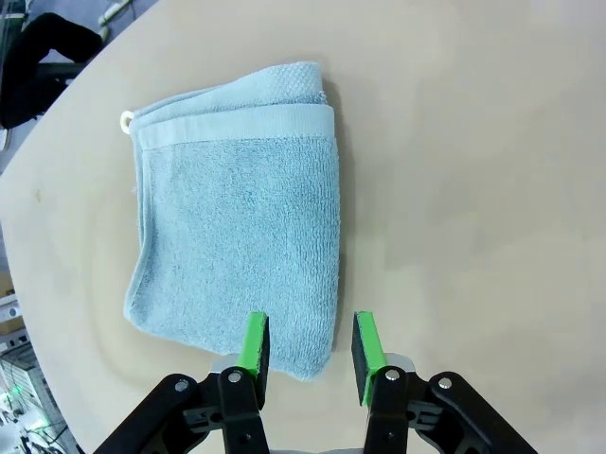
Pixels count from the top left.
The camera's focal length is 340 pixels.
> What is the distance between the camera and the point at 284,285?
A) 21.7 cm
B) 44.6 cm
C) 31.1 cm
A) 21.7 cm
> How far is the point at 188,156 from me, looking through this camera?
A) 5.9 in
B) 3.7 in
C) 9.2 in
C) 9.2 in
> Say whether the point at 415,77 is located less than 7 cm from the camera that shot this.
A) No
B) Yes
A) No
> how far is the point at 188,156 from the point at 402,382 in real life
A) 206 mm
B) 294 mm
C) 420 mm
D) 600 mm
A) 206 mm
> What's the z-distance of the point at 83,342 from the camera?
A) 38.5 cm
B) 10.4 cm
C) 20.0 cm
A) 38.5 cm
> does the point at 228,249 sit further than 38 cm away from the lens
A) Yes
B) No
B) No
